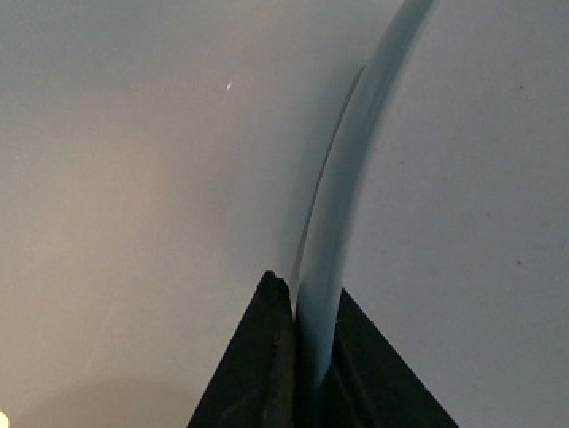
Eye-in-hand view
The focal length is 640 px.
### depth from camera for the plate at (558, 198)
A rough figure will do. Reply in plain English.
It's 6 inches away.

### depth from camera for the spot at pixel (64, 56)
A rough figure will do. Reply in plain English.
It's 14 inches away.

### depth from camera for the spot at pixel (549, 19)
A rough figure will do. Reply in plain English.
It's 6 inches away.

